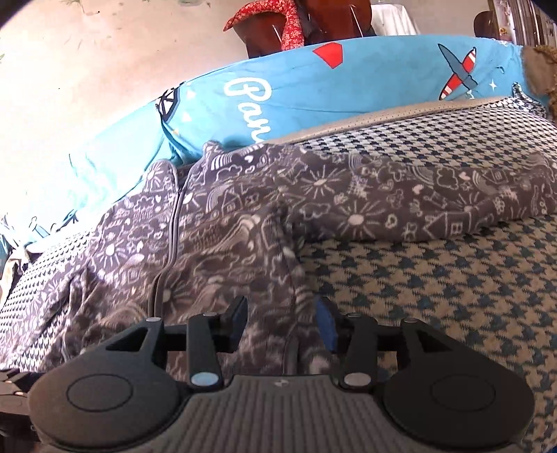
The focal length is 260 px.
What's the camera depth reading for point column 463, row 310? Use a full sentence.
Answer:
Point column 463, row 310 has a depth from the camera of 6.1 inches.
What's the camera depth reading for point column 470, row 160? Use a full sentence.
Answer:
Point column 470, row 160 has a depth from the camera of 10.7 inches.
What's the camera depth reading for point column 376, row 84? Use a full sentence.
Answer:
Point column 376, row 84 has a depth from the camera of 16.1 inches.
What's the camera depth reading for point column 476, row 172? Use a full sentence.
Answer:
Point column 476, row 172 has a depth from the camera of 9.6 inches.
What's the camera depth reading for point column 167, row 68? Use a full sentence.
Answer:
Point column 167, row 68 has a depth from the camera of 38.3 inches.
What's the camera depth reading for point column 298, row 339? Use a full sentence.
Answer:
Point column 298, row 339 has a depth from the camera of 6.4 inches.
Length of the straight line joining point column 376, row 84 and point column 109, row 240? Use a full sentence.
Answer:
Between point column 376, row 84 and point column 109, row 240, the distance is 21.6 inches.
